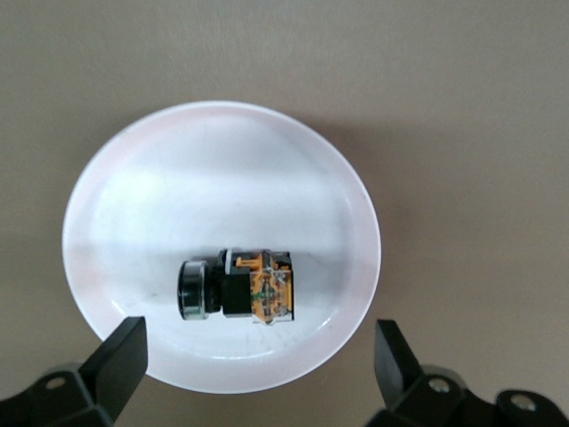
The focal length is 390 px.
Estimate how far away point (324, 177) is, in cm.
23.3
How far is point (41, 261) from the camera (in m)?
0.242
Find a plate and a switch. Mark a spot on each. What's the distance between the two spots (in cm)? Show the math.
Plate: pixel (216, 166), depth ≈ 23.1 cm
Switch: pixel (237, 285), depth ≈ 22.1 cm
Difference across the image ≈ 7.0 cm
Depth difference = 23.1 − 22.1 = 1.0 cm
Distance = √(difference across the image² + depth difference²) = √(7.0² + 1.0²) = 7.1 cm
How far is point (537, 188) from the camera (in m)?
0.240
